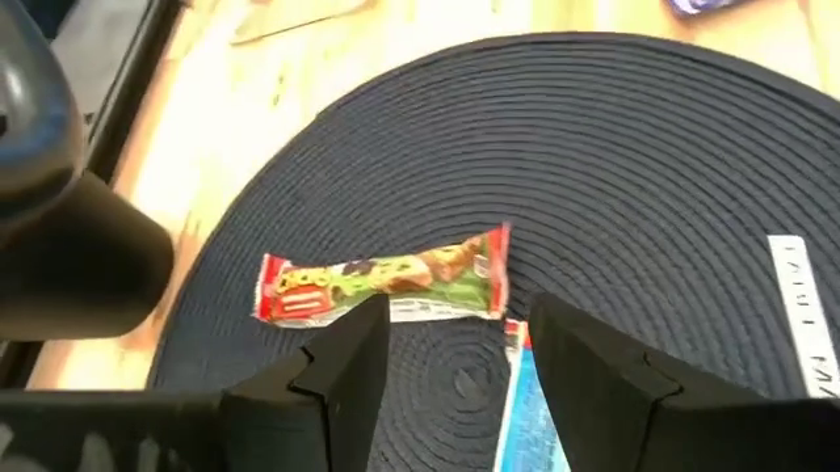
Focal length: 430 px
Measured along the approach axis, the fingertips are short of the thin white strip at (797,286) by 46 millimeters.
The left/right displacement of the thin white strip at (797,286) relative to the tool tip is 130 millimeters right.
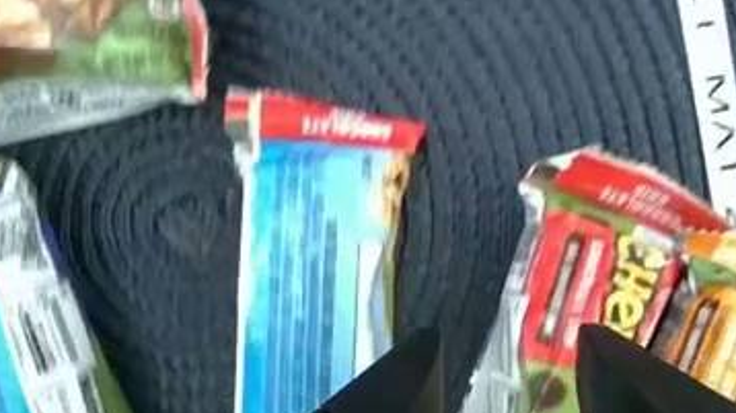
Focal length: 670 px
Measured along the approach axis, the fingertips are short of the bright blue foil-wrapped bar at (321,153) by 41 millimeters.
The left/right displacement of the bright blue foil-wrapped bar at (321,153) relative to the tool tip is 38 millimeters left.
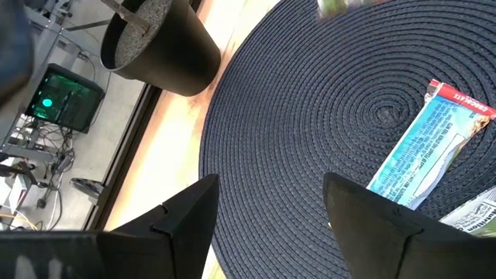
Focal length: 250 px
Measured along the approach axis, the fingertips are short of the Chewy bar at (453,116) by 56 millimeters.
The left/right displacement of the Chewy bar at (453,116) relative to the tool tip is 118 millimeters right.
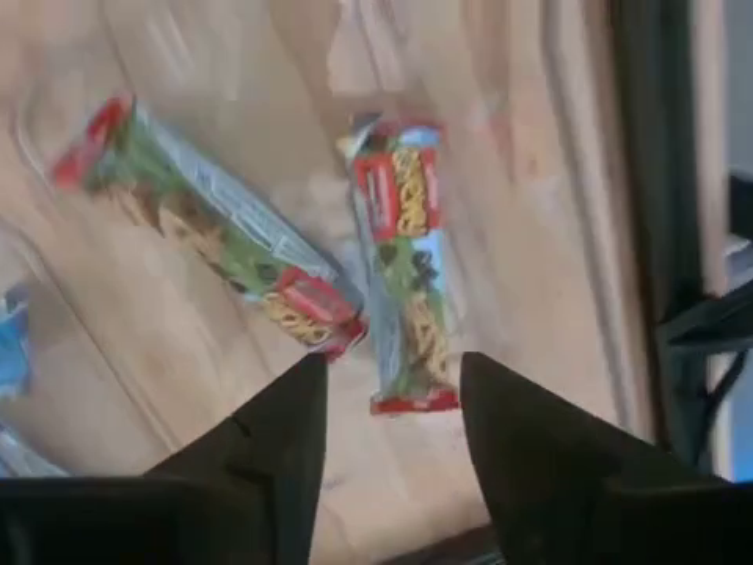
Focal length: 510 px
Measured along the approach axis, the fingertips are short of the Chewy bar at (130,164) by 98 millimeters.
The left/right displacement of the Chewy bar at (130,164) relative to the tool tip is 92 millimeters left.
